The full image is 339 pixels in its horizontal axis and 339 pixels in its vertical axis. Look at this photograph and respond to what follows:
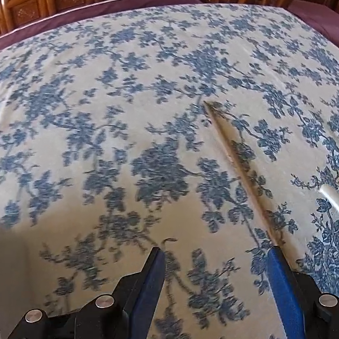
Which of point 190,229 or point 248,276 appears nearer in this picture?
point 248,276

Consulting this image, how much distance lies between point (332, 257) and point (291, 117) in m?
0.165

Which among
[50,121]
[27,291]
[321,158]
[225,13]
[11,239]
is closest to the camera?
[27,291]

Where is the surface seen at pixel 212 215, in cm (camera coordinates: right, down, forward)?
(3.4, 3.7, 19.6)

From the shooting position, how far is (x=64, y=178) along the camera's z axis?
0.737ft

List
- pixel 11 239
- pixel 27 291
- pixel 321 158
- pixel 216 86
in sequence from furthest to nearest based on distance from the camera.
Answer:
pixel 216 86, pixel 321 158, pixel 11 239, pixel 27 291

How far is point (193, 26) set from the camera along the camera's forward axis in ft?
1.362

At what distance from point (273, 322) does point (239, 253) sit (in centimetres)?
5.9

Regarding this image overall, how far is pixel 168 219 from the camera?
19.6cm

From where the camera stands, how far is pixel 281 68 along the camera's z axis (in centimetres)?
32.9

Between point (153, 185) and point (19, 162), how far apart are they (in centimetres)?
15.7

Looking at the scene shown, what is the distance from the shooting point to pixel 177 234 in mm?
188

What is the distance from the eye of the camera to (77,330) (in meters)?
0.064

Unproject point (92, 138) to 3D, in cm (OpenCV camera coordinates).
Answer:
(-8.0, -3.3, 25.2)

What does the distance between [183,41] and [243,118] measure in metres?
0.202

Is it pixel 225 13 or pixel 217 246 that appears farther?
pixel 225 13

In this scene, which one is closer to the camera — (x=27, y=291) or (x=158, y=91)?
(x=27, y=291)

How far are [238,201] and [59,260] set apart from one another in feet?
0.513

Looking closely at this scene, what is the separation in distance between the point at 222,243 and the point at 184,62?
256 millimetres

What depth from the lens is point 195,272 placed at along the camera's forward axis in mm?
170

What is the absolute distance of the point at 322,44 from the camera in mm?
404

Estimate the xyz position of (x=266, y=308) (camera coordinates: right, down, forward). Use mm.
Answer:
(66, 99, 149)

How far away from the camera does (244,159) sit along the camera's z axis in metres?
0.227
